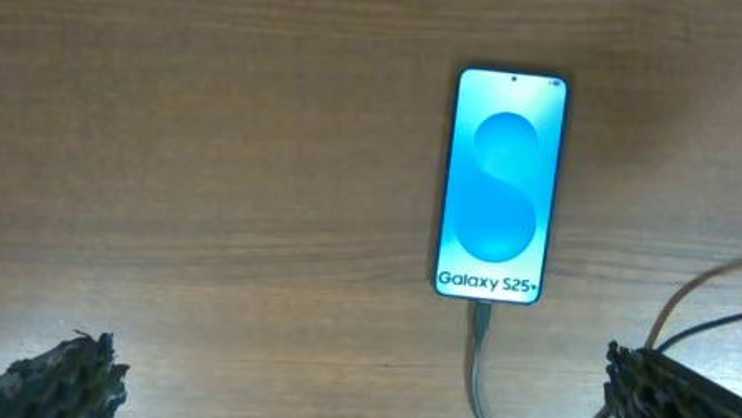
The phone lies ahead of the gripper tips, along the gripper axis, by 27.1cm.
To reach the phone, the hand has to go right.
